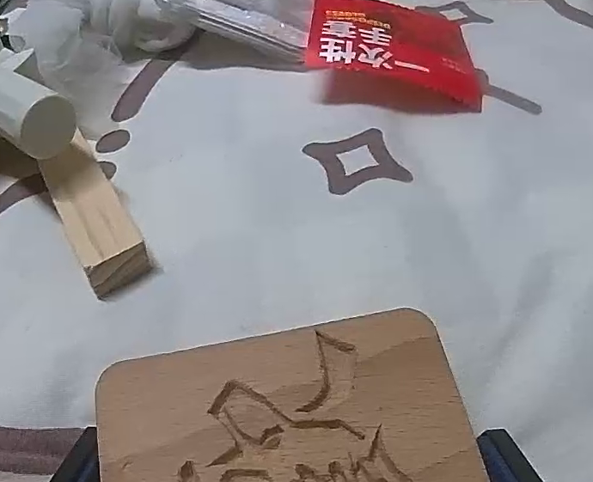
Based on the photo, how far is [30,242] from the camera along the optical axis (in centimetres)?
14.9

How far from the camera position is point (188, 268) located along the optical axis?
0.138 metres

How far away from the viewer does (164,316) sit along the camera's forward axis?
0.425 ft

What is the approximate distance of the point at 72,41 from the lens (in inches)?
7.03

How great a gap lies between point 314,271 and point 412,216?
0.032m

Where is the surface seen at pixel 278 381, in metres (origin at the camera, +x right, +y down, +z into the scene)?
(-0.003, 0.028, 0.102)

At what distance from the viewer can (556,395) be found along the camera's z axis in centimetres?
10.7

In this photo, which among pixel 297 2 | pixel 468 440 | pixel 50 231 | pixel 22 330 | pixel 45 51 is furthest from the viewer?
pixel 297 2

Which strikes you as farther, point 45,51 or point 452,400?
point 45,51

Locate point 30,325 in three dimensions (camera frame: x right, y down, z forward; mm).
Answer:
(-73, 22, 131)

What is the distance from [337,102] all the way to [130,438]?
0.127 m

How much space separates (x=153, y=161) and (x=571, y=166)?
133mm

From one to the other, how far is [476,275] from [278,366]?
58 mm

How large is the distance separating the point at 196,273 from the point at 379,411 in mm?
62

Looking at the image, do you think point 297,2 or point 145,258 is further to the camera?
point 297,2

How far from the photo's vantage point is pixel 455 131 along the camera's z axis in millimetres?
164

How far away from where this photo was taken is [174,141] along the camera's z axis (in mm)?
171

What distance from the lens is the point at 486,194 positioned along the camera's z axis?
0.480 ft

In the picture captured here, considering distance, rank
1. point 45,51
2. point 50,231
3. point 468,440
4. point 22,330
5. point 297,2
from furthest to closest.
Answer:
point 297,2, point 45,51, point 50,231, point 22,330, point 468,440

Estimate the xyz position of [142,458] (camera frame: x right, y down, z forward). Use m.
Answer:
(-0.030, 0.041, 0.092)

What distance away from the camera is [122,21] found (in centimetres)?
19.1

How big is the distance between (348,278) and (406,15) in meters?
0.121

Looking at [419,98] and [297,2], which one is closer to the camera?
[419,98]
